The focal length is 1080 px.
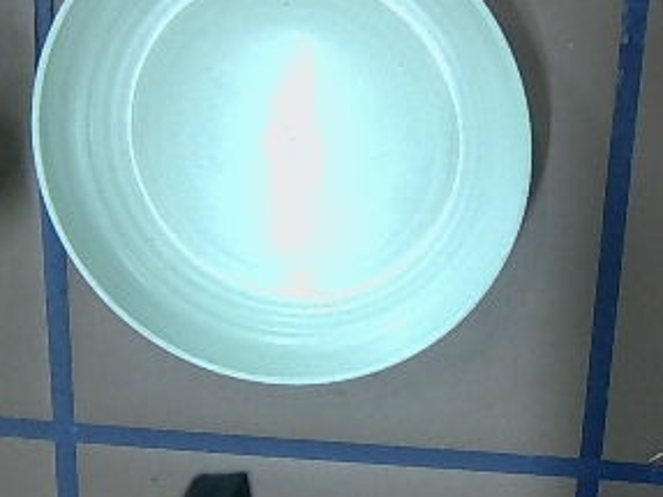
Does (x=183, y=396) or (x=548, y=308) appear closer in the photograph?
(x=548, y=308)

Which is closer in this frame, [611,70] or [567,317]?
[611,70]

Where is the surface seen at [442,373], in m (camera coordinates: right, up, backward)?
(0.049, -0.055, -0.478)

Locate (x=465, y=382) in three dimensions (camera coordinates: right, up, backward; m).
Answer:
(0.059, -0.060, -0.478)

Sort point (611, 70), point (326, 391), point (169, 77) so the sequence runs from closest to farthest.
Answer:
point (611, 70) → point (169, 77) → point (326, 391)

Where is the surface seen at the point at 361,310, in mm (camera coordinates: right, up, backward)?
(13, -27, -467)

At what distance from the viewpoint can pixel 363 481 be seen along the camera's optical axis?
501 millimetres

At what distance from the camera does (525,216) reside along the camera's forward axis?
45.0 centimetres

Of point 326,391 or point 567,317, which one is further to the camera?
point 326,391

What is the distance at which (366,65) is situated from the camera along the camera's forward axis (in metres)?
0.439

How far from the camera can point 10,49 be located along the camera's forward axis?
470mm

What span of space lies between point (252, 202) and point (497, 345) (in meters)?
0.122

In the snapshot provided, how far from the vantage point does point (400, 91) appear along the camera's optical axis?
43.9cm

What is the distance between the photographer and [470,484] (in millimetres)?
492

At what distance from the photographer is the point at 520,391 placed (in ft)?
1.557

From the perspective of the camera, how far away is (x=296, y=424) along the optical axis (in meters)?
0.498

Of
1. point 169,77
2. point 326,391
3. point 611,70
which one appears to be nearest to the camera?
point 611,70

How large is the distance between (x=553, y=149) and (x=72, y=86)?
19.5cm

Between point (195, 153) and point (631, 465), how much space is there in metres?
0.235

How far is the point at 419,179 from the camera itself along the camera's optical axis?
0.448 m

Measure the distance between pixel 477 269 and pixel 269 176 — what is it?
0.095 meters

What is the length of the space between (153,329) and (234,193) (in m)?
0.066

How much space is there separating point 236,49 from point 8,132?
10.8cm
